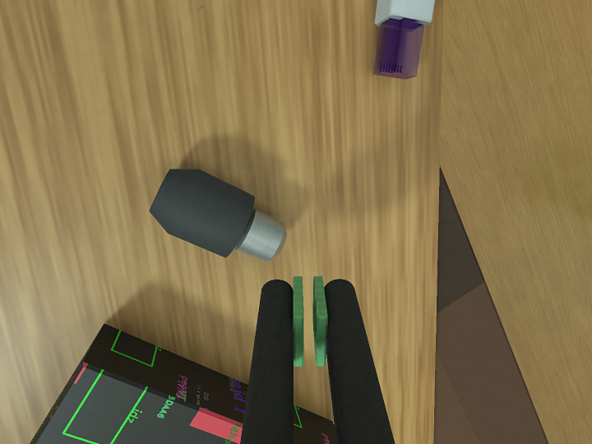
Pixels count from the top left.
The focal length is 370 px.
**Depth to the plug seen at (215,215), please. A rough figure will do.**
100 mm

**Please report the distance between the lens and point (13,247). A rough figure will do.**
109 mm

**I'd like the distance from the camera to point (118,149). A rough figure will do.**
109 mm

**At what distance from the camera does point (590,52) appear? A rough figure will do.**
1028 mm

**What distance is there between the plug seen at (215,215) and point (69,248)? A rough figure will do.**
50 mm

